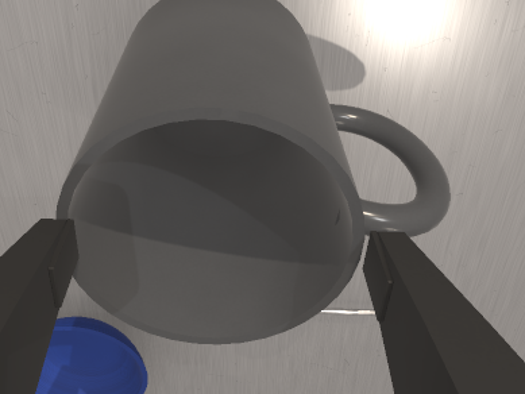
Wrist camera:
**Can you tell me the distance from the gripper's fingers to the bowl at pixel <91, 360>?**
22.0 centimetres

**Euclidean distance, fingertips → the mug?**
8.3 centimetres

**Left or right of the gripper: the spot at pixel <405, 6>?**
right

